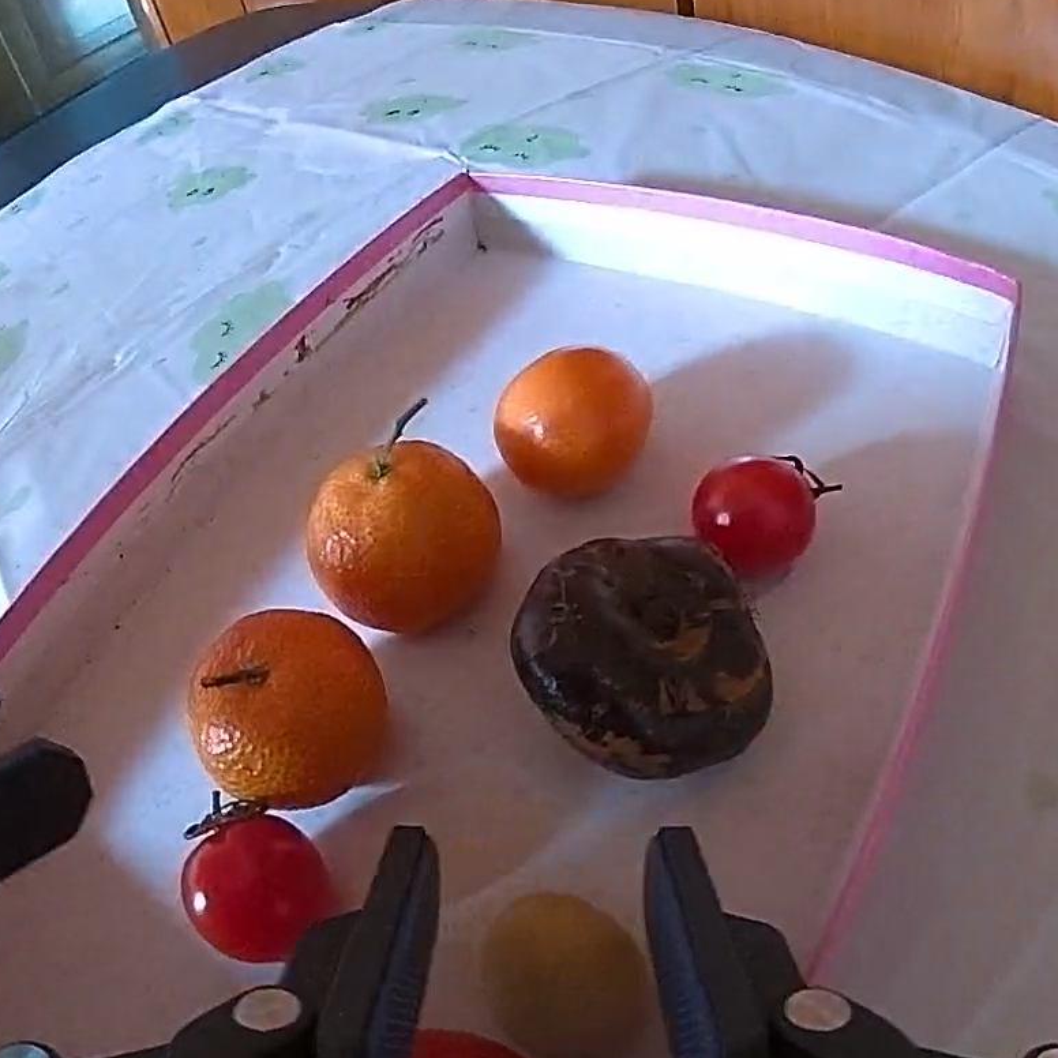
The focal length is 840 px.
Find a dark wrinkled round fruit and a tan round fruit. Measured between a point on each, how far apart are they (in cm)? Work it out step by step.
Dark wrinkled round fruit: pixel (637, 644), depth ~ 14.1 cm
Tan round fruit: pixel (561, 964), depth ~ 12.8 cm
Gap in the image plane ~ 5.3 cm
Depth gap = 14.1 - 12.8 = 1.3 cm
Total distance = sqrt(gap in the image plane**2 + depth gap**2) = sqrt(5.3**2 + 1.3**2) = 5.5 cm
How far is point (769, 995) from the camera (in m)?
0.08
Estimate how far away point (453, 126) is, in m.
0.36
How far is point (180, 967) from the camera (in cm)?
14.9
